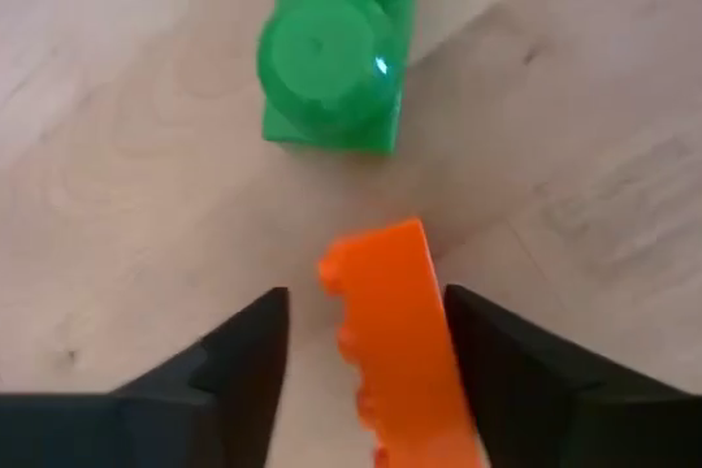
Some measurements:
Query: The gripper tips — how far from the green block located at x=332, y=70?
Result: ~6cm
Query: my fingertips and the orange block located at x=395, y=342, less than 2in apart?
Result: yep
